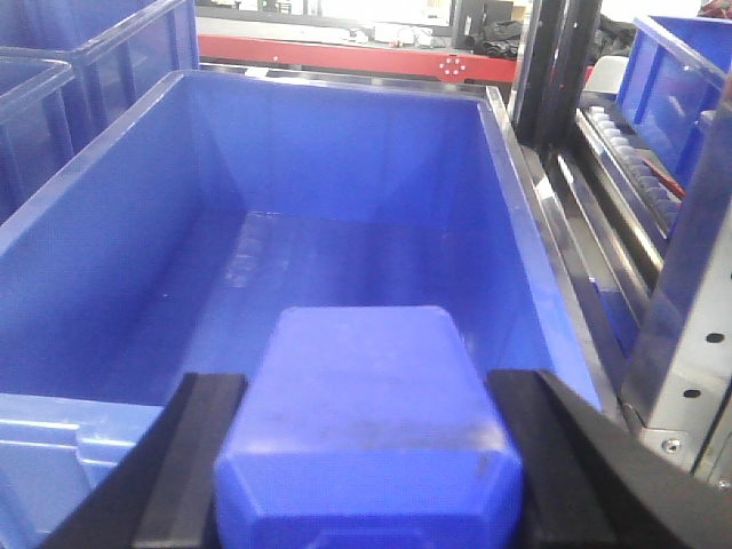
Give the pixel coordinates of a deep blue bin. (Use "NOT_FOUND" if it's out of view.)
[113, 253]
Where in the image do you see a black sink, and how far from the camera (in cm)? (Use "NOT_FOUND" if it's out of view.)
NOT_FOUND
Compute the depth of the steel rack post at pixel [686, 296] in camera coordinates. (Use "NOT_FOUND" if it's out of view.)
39.3 centimeters
